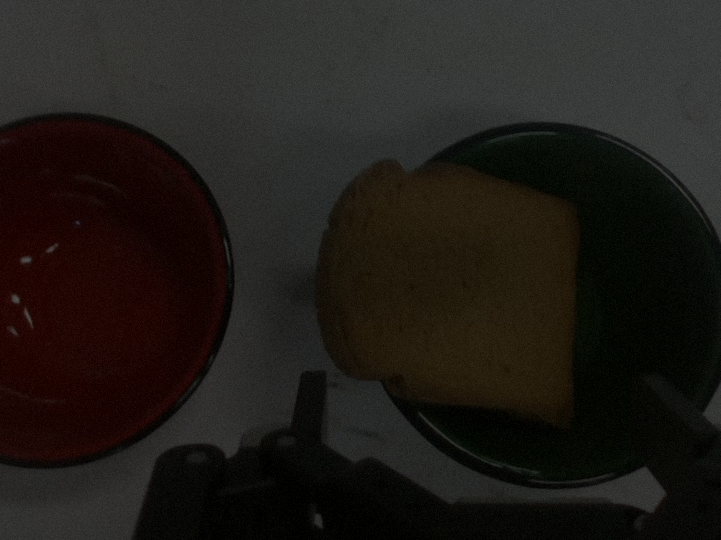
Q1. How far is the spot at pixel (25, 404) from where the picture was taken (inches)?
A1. About 12.4 inches

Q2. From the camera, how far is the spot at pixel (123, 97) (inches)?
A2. About 14.2 inches

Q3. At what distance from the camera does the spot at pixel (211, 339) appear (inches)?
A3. About 11.4 inches

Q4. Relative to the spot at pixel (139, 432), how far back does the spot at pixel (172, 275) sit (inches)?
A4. About 2.4 inches

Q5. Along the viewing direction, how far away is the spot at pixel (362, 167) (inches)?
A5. About 13.9 inches

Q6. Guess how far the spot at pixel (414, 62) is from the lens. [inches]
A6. About 14.2 inches

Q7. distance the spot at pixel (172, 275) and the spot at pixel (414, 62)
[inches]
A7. About 6.6 inches

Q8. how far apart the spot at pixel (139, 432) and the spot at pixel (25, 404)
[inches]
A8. About 2.8 inches

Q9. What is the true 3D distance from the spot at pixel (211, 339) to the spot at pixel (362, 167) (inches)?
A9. About 4.9 inches

